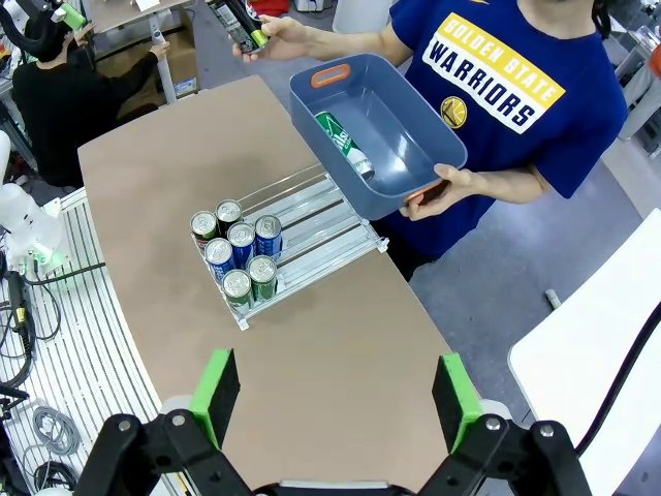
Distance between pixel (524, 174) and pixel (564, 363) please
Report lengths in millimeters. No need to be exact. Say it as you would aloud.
Five hundred forty-three millimetres
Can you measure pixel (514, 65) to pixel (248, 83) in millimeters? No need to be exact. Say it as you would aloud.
Seven hundred ninety-one millimetres
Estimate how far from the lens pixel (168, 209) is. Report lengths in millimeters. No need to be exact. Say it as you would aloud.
Eight hundred thirty-three millimetres
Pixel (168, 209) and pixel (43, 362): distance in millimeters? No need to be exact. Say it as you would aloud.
Five hundred fifty-two millimetres
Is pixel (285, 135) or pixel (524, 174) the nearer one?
Pixel (524, 174)
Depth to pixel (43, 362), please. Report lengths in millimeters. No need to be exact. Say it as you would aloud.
Seven hundred fifty-seven millimetres
